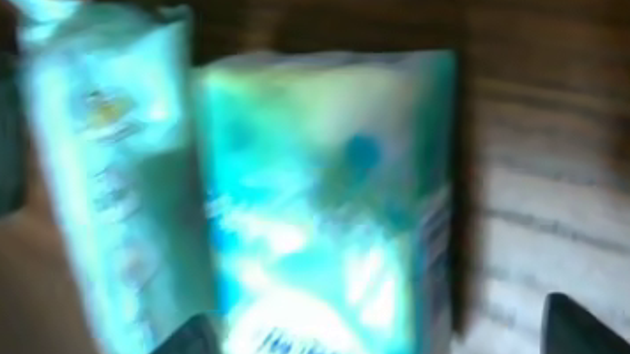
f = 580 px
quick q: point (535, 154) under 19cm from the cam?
Yes.
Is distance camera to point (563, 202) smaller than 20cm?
Yes.
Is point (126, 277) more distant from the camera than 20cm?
No.
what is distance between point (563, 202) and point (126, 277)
Approx. 10.0cm.
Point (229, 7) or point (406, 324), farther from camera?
Point (229, 7).
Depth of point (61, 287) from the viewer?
Approx. 22.8cm.
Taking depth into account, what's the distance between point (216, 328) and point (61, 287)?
Approx. 11.2cm.
